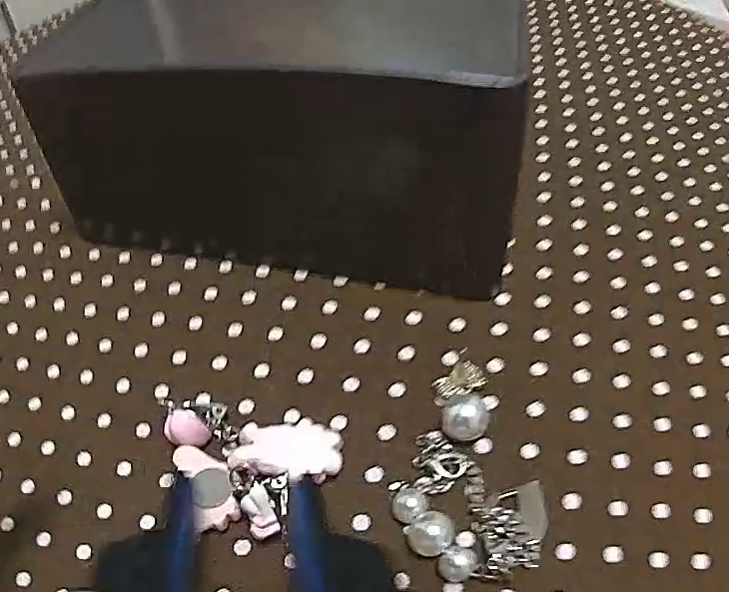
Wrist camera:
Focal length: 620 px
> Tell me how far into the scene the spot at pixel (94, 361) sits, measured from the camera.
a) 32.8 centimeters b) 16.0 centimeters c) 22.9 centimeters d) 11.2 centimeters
b) 16.0 centimeters
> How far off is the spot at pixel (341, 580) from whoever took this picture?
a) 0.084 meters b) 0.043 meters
a) 0.084 meters
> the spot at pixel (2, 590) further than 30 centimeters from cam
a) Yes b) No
b) No
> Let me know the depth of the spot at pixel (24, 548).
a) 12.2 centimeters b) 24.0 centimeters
a) 12.2 centimeters
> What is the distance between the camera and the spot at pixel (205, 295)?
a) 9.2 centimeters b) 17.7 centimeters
b) 17.7 centimeters
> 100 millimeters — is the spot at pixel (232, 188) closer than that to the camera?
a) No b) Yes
a) No
